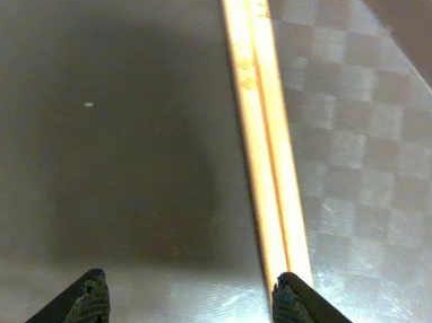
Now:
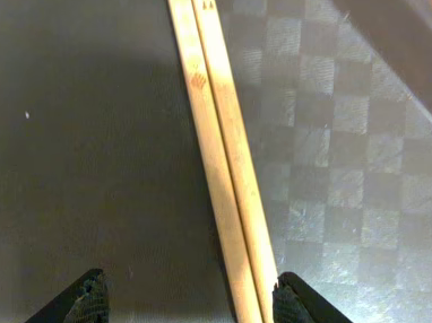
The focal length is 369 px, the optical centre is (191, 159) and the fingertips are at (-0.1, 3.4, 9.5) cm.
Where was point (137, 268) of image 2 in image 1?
[181, 249]
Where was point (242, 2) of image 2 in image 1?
[292, 11]
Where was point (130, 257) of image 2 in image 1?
[176, 239]
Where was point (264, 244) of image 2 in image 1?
[298, 235]
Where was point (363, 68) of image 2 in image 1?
[401, 79]
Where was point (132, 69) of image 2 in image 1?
[188, 68]
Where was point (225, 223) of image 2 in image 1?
[265, 215]
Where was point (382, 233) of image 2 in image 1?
[408, 233]
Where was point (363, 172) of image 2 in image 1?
[394, 176]
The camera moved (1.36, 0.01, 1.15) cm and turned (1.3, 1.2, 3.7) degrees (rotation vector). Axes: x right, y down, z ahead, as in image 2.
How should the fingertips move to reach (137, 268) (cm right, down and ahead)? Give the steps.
In image 1: (181, 249)
Lens distortion: small
Without the rotation = (181, 249) rotated by (-1.3, -1.2, -3.7) degrees = (179, 259)
Parallax in x = 179 - 137 = 42 px
Pixels from centre = 179 - 191 = -12 px
Depth = (focal length × move right - pixels from centre × move ahead) / parallax = (369 × 1.36 - (-12) × 1.15) / 42 = (501.84 - (-13.8)) / 42 = 515.64 / 42 = 12.3 cm
Right of the camera = (x - centre x) × depth / focal length = (137 - 191) × 12.3 / 369 = -1.8 cm
Down from the camera = (y - centre y) × depth / focal length = (268 - 159) × 12.3 / 369 = 3.6 cm
From the fingertips = (right, down, depth) - fingertips = (-1.8, 3.6, 12.3) - (-0.1, 3.4, 9.5) = (-1.7, 0.2, 2.8) cm
Between the fingers? no
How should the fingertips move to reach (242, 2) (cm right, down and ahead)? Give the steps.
In image 1: (292, 11)
Lens distortion: small
Without the rotation = (292, 11) rotated by (-1.3, -1.2, -3.7) degrees = (274, 16)
Parallax in x = 274 - 242 = 32 px
Pixels from centre = 274 - 191 = 83 px
Depth = (focal length × move right - pixels from centre × move ahead) / parallax = (369 × 1.36 - 83 × 1.15) / 32 = (501.84 - 95.45) / 32 = 406.39 / 32 = 12.7 cm
Right of the camera = (x - centre x) × depth / focal length = (242 - 191) × 12.7 / 369 = 1.8 cm
Down from the camera = (y - centre y) × depth / focal length = (2 - 159) × 12.7 / 369 = -5.4 cm
From the fingertips = (right, down, depth) - fingertips = (1.8, -5.4, 12.7) - (-0.1, 3.4, 9.5) = (1.9, -8.8, 3.2) cm
Between the fingers? no
